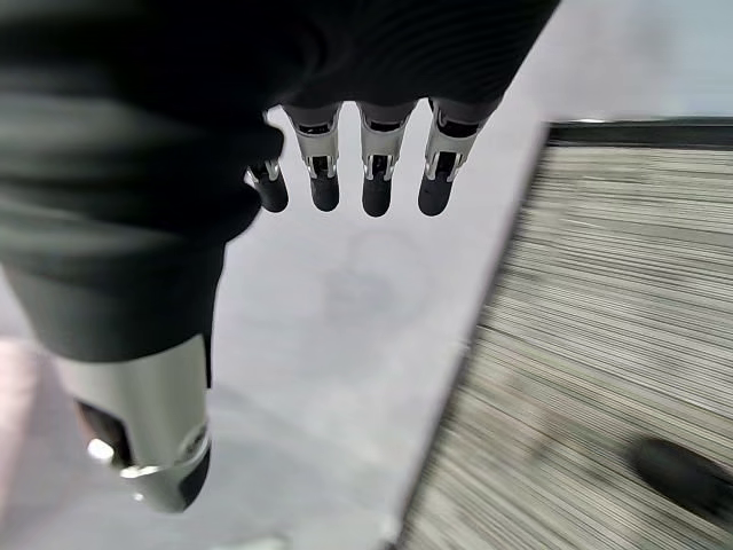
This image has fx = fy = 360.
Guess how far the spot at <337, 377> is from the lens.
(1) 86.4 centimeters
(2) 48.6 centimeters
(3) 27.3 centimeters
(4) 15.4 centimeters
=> 2
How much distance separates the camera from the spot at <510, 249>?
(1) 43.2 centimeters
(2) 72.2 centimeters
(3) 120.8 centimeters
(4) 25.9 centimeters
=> 2
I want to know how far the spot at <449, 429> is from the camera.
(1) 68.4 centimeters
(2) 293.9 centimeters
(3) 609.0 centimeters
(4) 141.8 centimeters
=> 1
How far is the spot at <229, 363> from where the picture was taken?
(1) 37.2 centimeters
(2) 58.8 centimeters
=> 1
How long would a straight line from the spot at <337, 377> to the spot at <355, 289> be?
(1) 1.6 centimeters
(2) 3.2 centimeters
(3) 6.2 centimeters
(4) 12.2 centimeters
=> 4
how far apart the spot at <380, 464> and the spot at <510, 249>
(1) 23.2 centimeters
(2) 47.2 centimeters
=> 2
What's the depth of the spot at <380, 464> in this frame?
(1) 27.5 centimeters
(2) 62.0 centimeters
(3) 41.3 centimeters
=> 2
